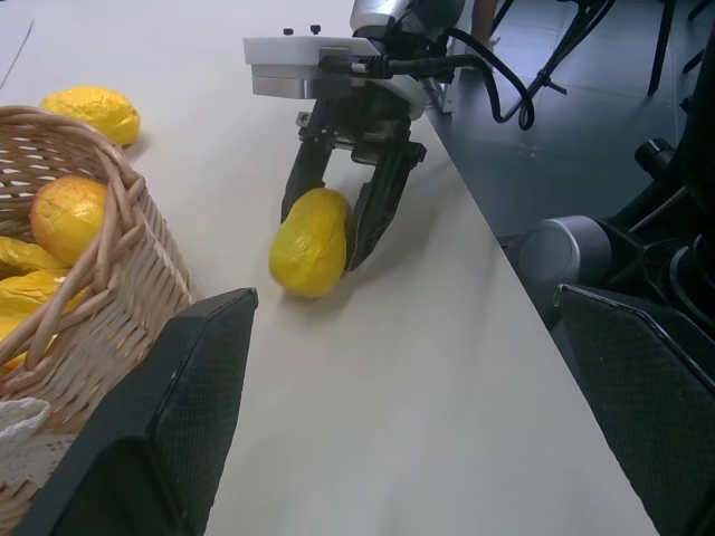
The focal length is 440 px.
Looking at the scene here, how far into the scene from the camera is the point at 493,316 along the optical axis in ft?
0.880

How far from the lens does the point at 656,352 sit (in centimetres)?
7.0

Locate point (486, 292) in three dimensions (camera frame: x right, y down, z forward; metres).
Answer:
(0.082, 0.014, 0.279)

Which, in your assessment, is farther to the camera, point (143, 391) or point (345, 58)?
point (345, 58)

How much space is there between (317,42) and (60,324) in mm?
149

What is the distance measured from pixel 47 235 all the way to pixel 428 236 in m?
0.231

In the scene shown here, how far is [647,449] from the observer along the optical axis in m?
0.072

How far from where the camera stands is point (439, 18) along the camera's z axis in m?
0.260

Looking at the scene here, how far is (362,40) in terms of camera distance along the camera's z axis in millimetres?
200

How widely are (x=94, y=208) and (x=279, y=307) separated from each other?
117mm

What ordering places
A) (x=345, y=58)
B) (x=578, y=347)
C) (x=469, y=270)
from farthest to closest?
(x=469, y=270)
(x=345, y=58)
(x=578, y=347)

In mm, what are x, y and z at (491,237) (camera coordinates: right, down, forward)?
(95, -23, 312)

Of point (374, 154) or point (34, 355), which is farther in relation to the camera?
point (374, 154)

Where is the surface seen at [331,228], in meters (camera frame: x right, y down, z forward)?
(-0.015, -0.024, 0.252)

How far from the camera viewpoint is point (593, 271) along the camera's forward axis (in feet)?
1.328

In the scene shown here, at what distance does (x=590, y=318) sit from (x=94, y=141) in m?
0.239

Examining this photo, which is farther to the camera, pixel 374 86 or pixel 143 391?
pixel 374 86

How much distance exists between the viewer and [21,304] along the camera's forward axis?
0.698 feet

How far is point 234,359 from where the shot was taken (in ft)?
0.281

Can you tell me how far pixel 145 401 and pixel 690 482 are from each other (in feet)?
0.257

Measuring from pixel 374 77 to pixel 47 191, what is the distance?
18.8 cm

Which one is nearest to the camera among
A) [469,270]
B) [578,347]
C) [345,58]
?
[578,347]

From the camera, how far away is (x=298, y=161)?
0.915ft
